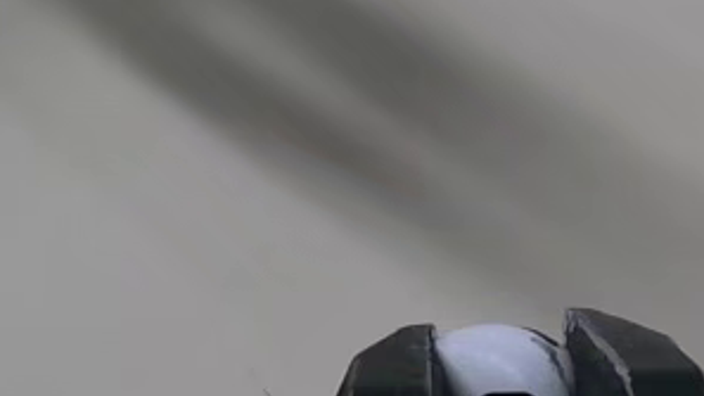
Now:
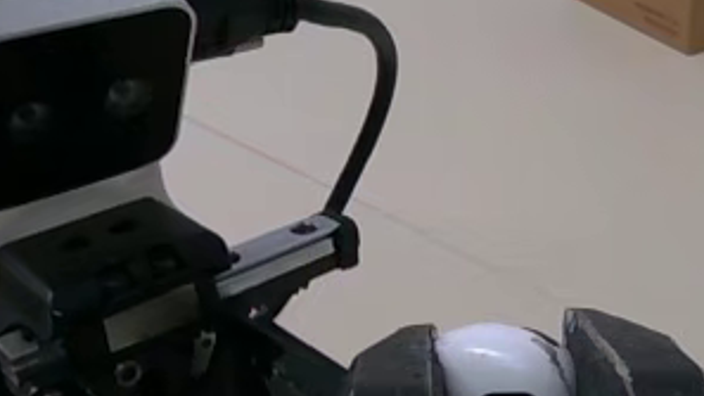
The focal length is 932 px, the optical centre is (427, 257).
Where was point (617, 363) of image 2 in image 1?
on the gripper
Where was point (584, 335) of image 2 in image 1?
on the gripper
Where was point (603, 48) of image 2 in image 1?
out of view
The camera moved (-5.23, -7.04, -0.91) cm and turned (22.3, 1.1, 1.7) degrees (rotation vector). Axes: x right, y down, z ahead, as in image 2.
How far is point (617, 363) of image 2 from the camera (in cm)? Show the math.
In image 1: it moves with the camera, so can't triangulate
Depth by eye ≈ 8.2 cm
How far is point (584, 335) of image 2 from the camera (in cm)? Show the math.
In image 1: it moves with the camera, so can't triangulate
Depth by eye ≈ 9.4 cm
